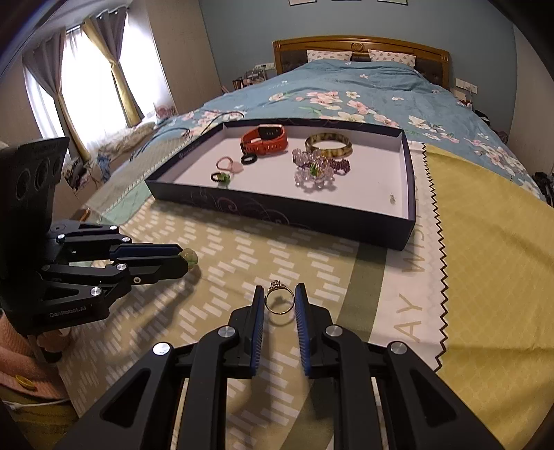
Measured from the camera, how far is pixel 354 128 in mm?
253

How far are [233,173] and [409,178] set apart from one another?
20.0 centimetres

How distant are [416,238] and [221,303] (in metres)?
0.16

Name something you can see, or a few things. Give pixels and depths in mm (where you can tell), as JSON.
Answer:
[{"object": "blue floral quilt", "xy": [346, 90], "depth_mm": 724}, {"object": "yellow cloth", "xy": [485, 242]}, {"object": "thin gold ring", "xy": [279, 300]}, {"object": "tray", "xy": [346, 216], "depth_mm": 143}]

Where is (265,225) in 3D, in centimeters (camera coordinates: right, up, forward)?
(-1.1, 1.2, 18.5)

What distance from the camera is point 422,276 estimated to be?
0.415ft

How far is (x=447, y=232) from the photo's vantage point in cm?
14.5

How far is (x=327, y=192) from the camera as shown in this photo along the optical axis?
0.20 metres

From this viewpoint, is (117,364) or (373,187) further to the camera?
(373,187)

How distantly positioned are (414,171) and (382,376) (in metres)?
0.23

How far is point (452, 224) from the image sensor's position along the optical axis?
14.9 cm

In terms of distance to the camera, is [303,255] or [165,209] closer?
[303,255]

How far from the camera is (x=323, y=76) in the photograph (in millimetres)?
1004

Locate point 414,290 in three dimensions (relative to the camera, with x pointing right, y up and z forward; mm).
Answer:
(93, -35, 121)

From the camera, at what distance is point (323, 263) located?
0.15 m

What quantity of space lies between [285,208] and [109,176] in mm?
2200

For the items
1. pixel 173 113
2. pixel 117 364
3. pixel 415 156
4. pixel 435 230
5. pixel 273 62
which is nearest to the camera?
pixel 117 364

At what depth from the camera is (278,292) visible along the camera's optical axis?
141mm
